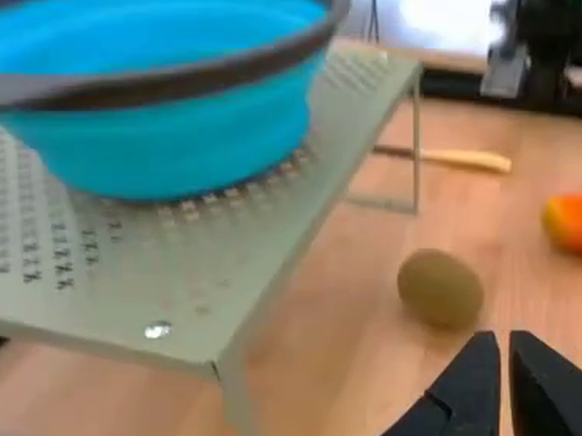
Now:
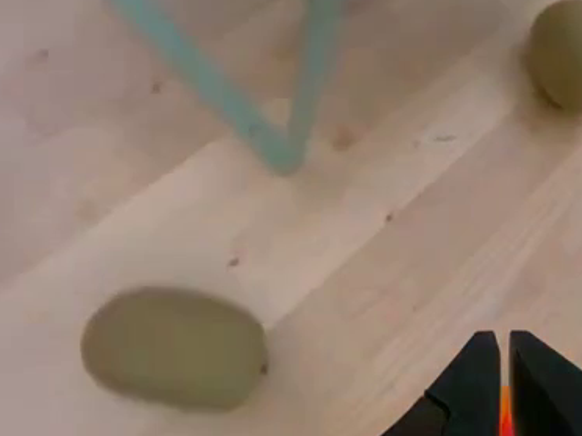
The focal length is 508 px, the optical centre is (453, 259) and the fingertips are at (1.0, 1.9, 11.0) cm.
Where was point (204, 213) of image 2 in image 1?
out of view
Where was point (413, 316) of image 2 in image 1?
out of view
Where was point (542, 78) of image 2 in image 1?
[427, 315]
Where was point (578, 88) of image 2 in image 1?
[456, 304]
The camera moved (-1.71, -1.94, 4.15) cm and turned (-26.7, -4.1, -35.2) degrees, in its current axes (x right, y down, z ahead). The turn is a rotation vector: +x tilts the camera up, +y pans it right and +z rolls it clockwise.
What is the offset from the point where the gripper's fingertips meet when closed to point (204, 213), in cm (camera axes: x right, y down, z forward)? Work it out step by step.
Same point in image 1: out of view, so can't triangulate
Depth by eye ~ 25.2 cm
Right of the camera = (x - centre x) * depth / focal length = (204 - 453) * 25.2 / 508 = -12.4 cm
Down from the camera = (y - centre y) * depth / focal length = (213 - 259) * 25.2 / 508 = -2.3 cm
From the fingertips = (right, down, depth) - fingertips = (-12.4, -2.3, 25.2) - (1.0, 1.9, 11.0) = (-13.4, -4.2, 14.2) cm
Is that point where the fingertips would close? no
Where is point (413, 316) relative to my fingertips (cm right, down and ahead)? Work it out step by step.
Same point in image 1: out of view, so can't triangulate
Depth by eye ~ 27.6 cm
Right of the camera = (x - centre x) * depth / focal length = (413 - 453) * 27.6 / 508 = -2.2 cm
Down from the camera = (y - centre y) * depth / focal length = (316 - 259) * 27.6 / 508 = 3.1 cm
From the fingertips = (right, down, depth) - fingertips = (-2.2, 3.1, 27.6) - (1.0, 1.9, 11.0) = (-3.2, 1.2, 16.6) cm
Is that point where the fingertips would close? no
